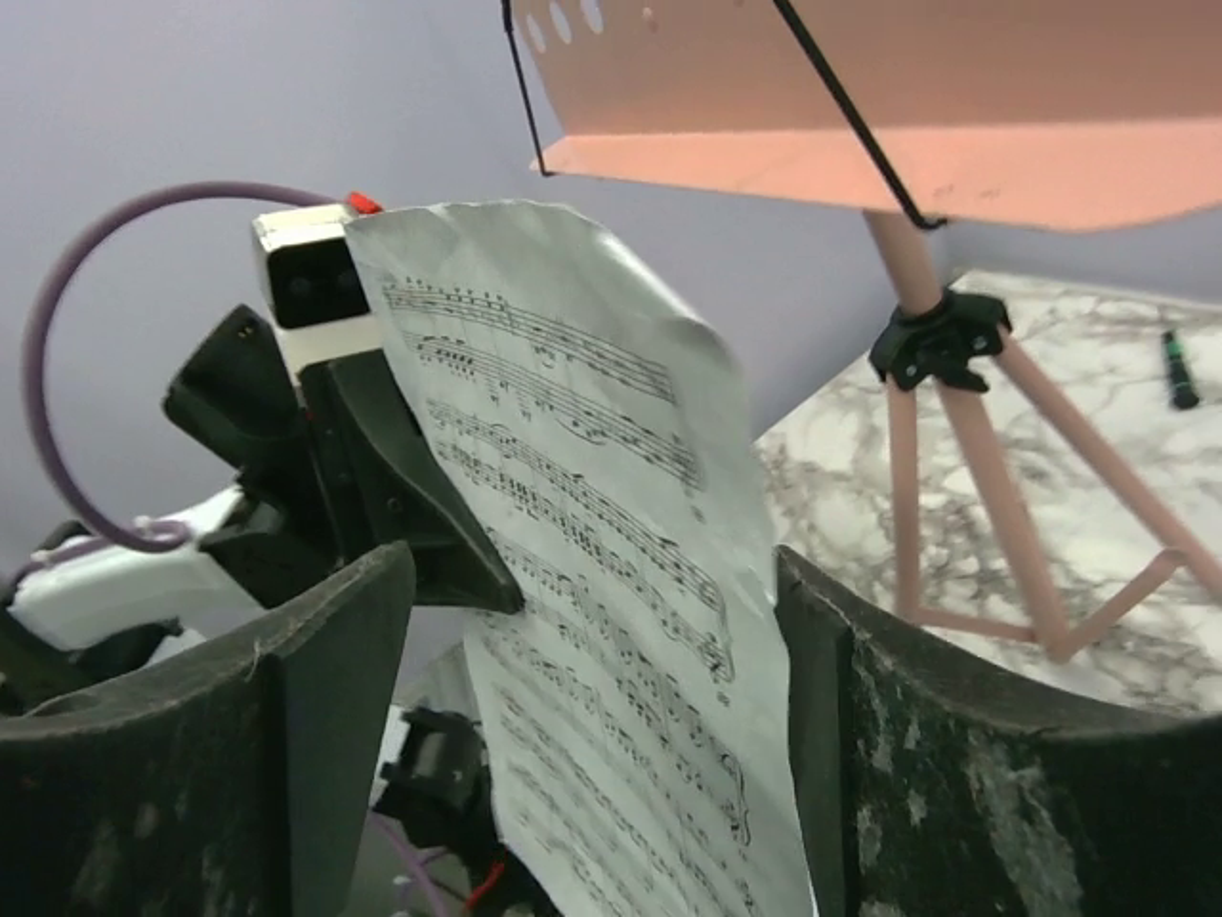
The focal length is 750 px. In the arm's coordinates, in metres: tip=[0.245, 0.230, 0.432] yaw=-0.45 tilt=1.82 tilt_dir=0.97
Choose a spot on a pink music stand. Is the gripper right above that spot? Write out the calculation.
Pink music stand: pixel (1066, 115)
Where the gripper would land: (693, 695)
Offset right in the image ~ 0.128 m
Offset up in the image ~ 0.068 m
Image right, in the arm's axes = (cos(yaw), sin(yaw)) = (cos(-0.45), sin(-0.45)) = (0.900, -0.435)
Image up, in the arm's axes = (-sin(yaw), cos(yaw)) = (0.435, 0.900)
Move = offset right * image right + offset up * image up = 0.128 * (0.900, -0.435) + 0.068 * (0.435, 0.900) = (0.145, 0.006) m
New position = tip + move = (0.245, 0.230) + (0.145, 0.006) = (0.390, 0.236) m
Length of the move = sqrt(0.145**2 + 0.006**2) = 0.145 m
Lined up (within 0.02 m)? 0.145 >= 0.02, so no
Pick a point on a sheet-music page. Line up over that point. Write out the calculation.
Sheet-music page: pixel (575, 400)
Where the gripper would land: (693, 695)
Offset right in the image ~ 0.003 m
Offset up in the image ~ 0.042 m
Image right, in the arm's axes = (cos(yaw), sin(yaw)) = (cos(-0.45), sin(-0.45)) = (0.900, -0.435)
Image up, in the arm's axes = (-sin(yaw), cos(yaw)) = (0.435, 0.900)
Move = offset right * image right + offset up * image up = 0.003 * (0.900, -0.435) + 0.042 * (0.435, 0.900) = (0.021, 0.036) m
New position = tip + move = (0.245, 0.230) + (0.021, 0.036) = (0.266, 0.266) m
Length of the move = sqrt(0.021**2 + 0.036**2) = 0.042 m
Lined up already (within 0.02 m)? 0.042 >= 0.02, so no
